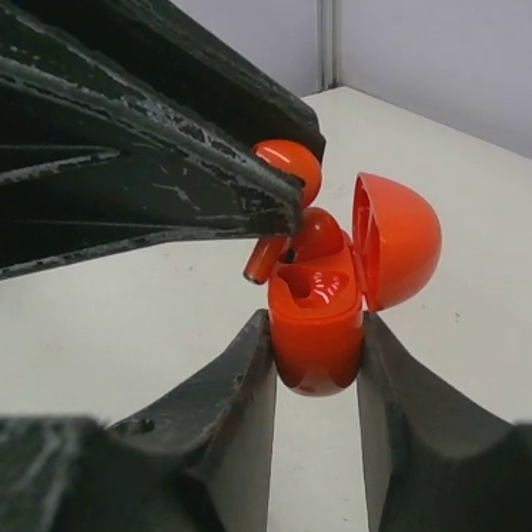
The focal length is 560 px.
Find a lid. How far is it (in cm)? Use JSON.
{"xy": [397, 226], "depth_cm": 11.3}
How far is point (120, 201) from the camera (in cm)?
10.9
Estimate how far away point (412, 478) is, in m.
0.064
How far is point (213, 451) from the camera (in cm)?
6.1
